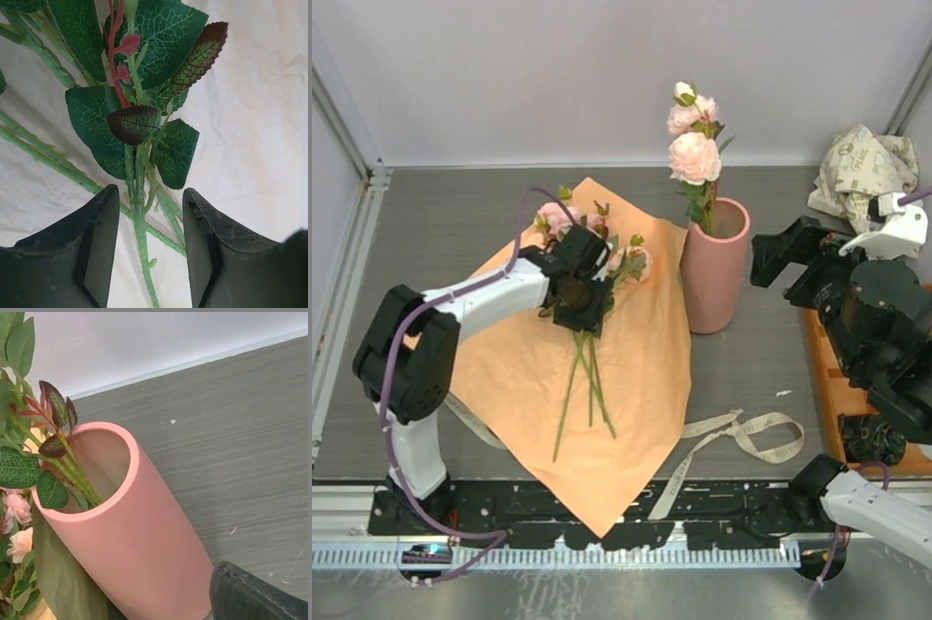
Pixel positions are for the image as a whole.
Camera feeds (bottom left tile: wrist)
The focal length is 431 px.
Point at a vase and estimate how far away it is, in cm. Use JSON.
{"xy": [142, 543], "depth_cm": 33.5}
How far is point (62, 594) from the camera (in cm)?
37.8
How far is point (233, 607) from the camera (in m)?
0.125
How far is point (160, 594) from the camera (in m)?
0.406
